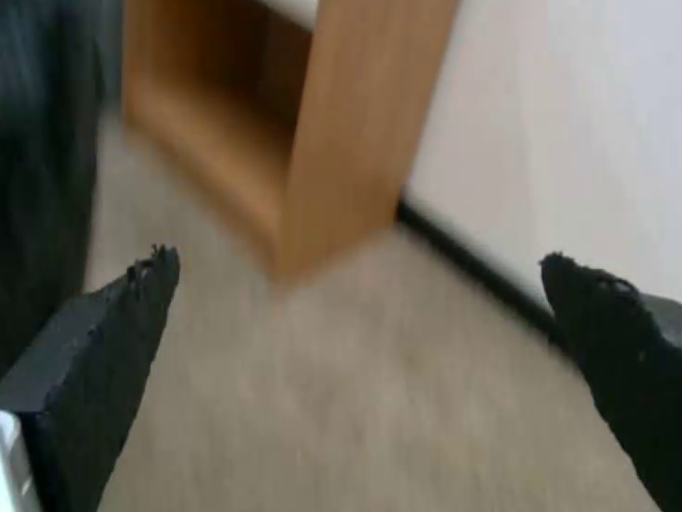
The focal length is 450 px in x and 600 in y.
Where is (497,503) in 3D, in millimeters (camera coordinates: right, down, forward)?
(173, 205, 497)

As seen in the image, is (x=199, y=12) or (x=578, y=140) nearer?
(x=578, y=140)

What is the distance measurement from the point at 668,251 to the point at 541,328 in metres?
0.188

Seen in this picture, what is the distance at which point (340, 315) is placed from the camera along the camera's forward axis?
2.113 ft

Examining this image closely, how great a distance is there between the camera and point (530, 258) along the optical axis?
0.724m

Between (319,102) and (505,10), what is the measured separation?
337mm

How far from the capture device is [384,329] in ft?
2.132

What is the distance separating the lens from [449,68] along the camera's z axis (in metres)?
0.745

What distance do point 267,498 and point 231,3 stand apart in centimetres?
67.7

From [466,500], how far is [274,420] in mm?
219

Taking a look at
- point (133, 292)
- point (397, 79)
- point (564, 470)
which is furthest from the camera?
point (397, 79)

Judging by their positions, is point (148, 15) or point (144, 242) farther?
point (148, 15)

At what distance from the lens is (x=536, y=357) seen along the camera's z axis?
0.706 metres

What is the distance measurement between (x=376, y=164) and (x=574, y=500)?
426mm

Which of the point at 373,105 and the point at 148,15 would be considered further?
the point at 148,15

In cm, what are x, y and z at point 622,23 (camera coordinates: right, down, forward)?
(36.9, -22.9, 60.1)

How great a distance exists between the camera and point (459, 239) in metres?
0.788

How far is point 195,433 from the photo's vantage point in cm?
44.9

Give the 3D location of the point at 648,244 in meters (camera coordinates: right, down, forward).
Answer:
(0.422, -0.012, 0.628)

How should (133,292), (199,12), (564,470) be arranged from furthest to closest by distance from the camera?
(199,12) → (564,470) → (133,292)

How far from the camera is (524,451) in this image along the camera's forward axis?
1.847ft

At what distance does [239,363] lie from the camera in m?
0.529

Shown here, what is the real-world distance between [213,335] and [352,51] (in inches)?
12.27
